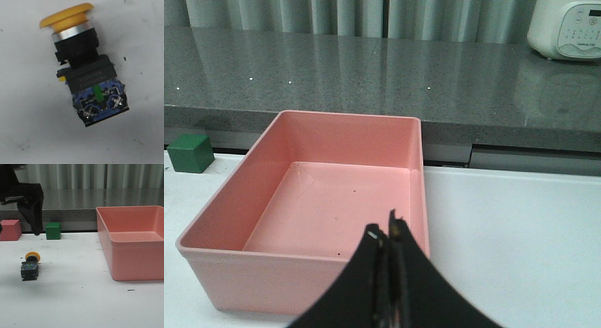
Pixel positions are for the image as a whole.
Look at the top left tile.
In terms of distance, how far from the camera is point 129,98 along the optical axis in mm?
228

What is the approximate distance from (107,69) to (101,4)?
5.1cm

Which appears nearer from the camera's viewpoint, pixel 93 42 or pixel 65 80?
pixel 93 42

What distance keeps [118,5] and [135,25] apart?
1.8 centimetres

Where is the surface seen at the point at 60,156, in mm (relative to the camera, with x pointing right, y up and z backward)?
(-16, -55, -231)

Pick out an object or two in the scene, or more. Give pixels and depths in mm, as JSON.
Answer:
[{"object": "button", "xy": [86, 67], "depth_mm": 200}]

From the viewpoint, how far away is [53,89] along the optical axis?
0.227 m

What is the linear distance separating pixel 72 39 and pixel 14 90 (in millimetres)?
60

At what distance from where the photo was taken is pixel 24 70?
22.5 centimetres

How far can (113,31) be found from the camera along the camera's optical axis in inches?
8.79

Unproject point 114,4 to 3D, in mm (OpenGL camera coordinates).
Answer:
(23, 55, -222)

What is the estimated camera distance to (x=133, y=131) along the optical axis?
23.0cm

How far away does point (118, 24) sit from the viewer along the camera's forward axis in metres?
0.223

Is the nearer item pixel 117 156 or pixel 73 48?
pixel 73 48

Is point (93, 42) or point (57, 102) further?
point (57, 102)

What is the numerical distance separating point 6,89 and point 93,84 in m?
0.066

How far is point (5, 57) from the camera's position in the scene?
0.224 metres

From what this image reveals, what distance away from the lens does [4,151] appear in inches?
9.05
